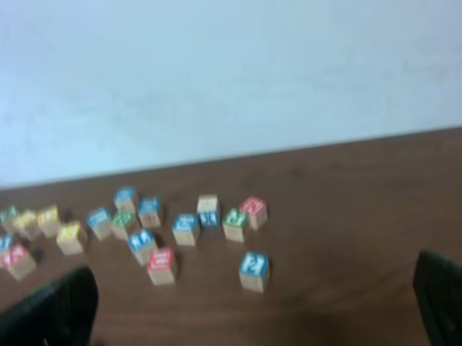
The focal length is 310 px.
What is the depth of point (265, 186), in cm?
55.2
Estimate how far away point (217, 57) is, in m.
0.529
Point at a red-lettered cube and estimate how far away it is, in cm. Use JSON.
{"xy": [254, 206], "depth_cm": 47.0}
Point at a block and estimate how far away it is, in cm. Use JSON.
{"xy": [254, 272], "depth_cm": 37.4}
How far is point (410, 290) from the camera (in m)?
0.365
